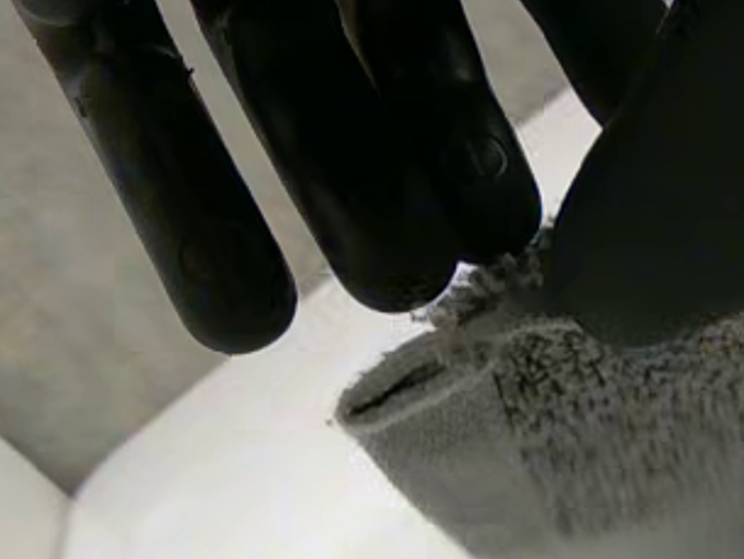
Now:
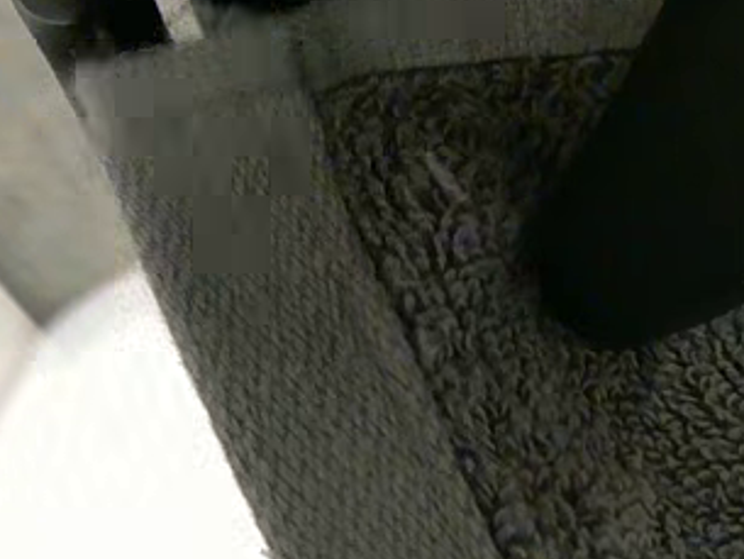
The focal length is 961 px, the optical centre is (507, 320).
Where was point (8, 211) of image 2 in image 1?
[27, 392]
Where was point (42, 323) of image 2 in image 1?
[71, 492]
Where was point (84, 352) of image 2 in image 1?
[127, 516]
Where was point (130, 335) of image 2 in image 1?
[171, 495]
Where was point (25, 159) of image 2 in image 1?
[38, 344]
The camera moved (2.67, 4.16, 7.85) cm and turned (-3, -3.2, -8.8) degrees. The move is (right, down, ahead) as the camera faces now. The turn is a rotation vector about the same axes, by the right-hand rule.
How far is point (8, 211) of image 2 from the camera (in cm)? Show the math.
In image 1: (27, 392)
Lens distortion: small
Corrected for the turn = (27, 392) rotated by (3, 3.2, 8.8) degrees = (91, 272)
Parallax in x = 91 - 8 = 83 px
Pixels from centre = 91 - 507 = -416 px
Depth = (focal length · move right - pixels from centre · move ahead) / parallax = (961 · 2.67 - (-416) · 7.85) / 83 = (2565.87 - (-3265.6)) / 83 = 5831.47 / 83 = 70.3 cm
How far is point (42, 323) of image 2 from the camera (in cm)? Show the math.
In image 1: (71, 492)
Lens distortion: small
Corrected for the turn = (71, 492) rotated by (3, 3.2, 8.8) degrees = (120, 375)
Parallax in x = 120 - 42 = 78 px
Pixels from centre = 120 - 507 = -387 px
Depth = (focal length · move right - pixels from centre · move ahead) / parallax = (961 · 2.67 - (-387) · 7.85) / 78 = (2565.87 - (-3037.95)) / 78 = 5603.82 / 78 = 71.8 cm
